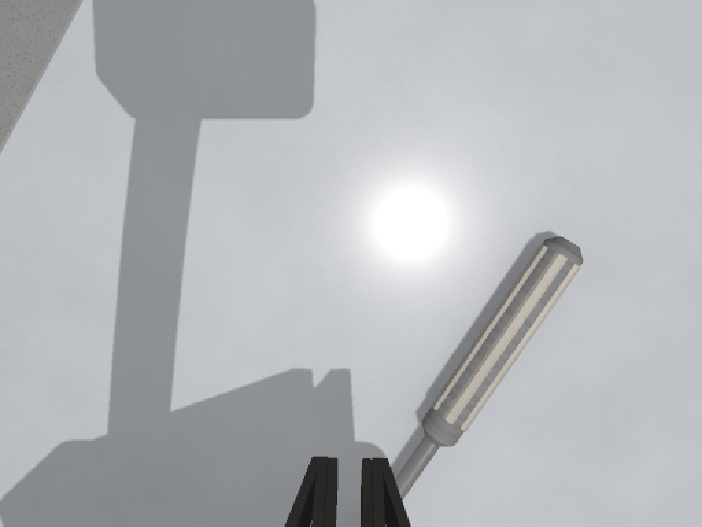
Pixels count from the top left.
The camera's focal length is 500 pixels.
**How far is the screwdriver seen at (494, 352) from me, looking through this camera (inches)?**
6.0

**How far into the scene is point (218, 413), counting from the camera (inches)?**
6.7

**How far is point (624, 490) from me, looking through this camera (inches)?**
7.1

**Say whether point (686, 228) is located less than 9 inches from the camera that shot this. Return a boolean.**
true

